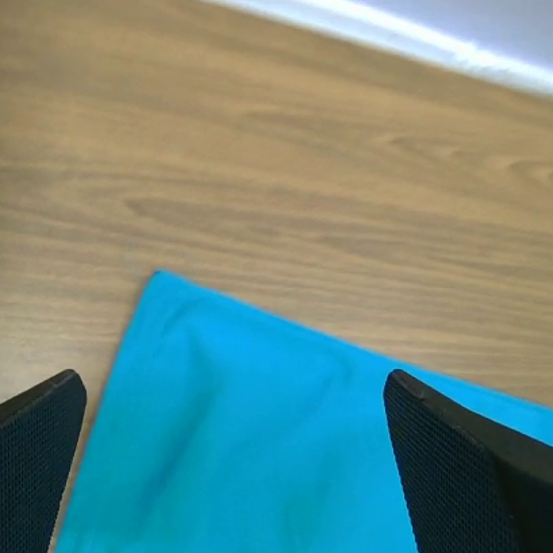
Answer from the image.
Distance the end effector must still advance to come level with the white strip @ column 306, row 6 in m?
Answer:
approx. 0.29 m
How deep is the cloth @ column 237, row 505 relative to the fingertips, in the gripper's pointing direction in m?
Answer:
approx. 0.02 m
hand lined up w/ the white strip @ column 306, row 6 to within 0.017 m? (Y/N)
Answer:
N
